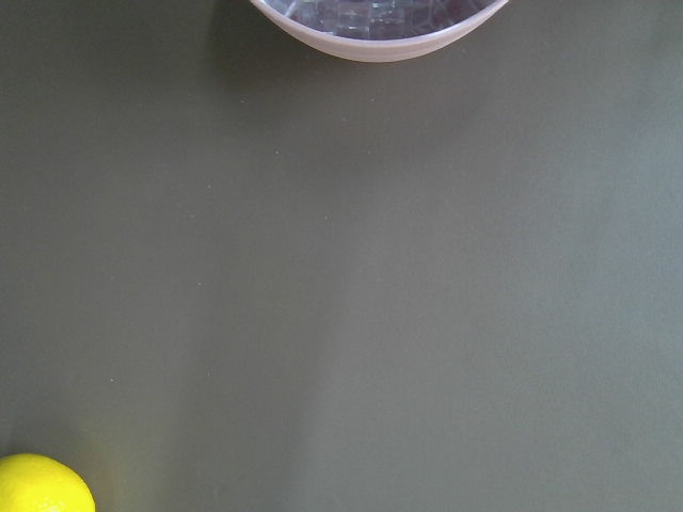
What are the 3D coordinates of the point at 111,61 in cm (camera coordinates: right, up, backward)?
(-16.6, 13.9, -35.4)

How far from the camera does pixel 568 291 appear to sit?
13.28 inches

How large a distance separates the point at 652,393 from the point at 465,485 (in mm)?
142

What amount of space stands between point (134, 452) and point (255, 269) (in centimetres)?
15.8

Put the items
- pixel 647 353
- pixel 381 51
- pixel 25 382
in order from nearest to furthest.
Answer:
pixel 381 51, pixel 647 353, pixel 25 382

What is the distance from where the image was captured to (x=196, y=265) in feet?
1.152

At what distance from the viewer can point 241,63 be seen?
349mm

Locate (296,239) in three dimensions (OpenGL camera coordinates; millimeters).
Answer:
(-33, 11, -347)

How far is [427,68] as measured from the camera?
0.342 m

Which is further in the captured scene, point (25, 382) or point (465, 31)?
point (25, 382)

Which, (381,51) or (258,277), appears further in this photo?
(258,277)

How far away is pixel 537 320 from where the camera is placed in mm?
338

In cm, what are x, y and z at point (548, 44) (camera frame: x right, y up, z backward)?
(14.1, 14.4, -33.8)

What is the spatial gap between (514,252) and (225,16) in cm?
26.2

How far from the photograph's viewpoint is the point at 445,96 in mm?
342

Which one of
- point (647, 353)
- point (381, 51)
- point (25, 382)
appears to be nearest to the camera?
point (381, 51)

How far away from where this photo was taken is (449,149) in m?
0.341

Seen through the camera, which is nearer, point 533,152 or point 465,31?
point 465,31

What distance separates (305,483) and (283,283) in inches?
5.59

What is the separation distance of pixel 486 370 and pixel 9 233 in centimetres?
35.5

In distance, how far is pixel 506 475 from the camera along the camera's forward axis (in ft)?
1.113

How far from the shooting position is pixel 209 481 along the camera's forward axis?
0.351m

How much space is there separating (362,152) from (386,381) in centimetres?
16.1
